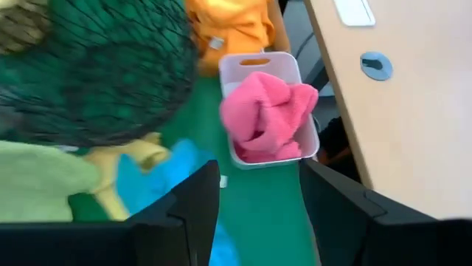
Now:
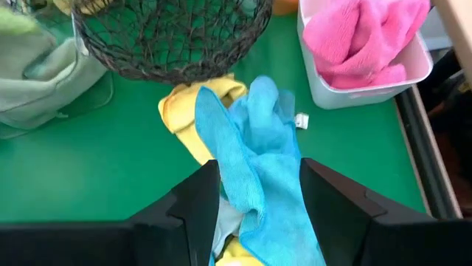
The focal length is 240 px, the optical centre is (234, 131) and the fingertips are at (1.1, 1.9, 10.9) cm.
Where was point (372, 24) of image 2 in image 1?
[270, 115]
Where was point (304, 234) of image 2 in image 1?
out of view
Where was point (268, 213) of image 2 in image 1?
out of view
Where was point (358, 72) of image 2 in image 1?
[263, 149]
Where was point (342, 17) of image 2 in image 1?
[246, 107]
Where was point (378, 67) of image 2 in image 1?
[278, 145]
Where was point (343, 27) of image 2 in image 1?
[248, 115]
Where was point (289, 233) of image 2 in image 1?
out of view
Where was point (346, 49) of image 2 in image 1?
[251, 131]
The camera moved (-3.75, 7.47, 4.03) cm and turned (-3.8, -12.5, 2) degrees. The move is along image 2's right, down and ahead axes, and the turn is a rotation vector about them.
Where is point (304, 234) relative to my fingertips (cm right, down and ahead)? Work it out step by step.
Same point in image 1: out of view, so can't triangulate
Estimated depth ≈ 28.3 cm
Right of the camera = (x − centre x) × depth / focal length = (304 − 234) × 28.3 / 240 = 8.3 cm
Down from the camera = (y − centre y) × depth / focal length = (234 − 131) × 28.3 / 240 = 12.1 cm
From the fingertips = (right, down, depth) − fingertips = (8.3, 12.1, 28.3) − (1.1, 1.9, 10.9) = (7.2, 10.2, 17.4) cm
Would closing now pinch that exact spot? no
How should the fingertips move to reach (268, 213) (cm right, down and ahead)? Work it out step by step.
Same point in image 1: out of view, so can't triangulate
Estimated depth ≈ 29.3 cm
Right of the camera = (x − centre x) × depth / focal length = (268 − 234) × 29.3 / 240 = 4.2 cm
Down from the camera = (y − centre y) × depth / focal length = (213 − 131) × 29.3 / 240 = 10.0 cm
From the fingertips = (right, down, depth) − fingertips = (4.2, 10.0, 29.3) − (1.1, 1.9, 10.9) = (3.1, 8.1, 18.4) cm
Would closing now pinch that exact spot? no
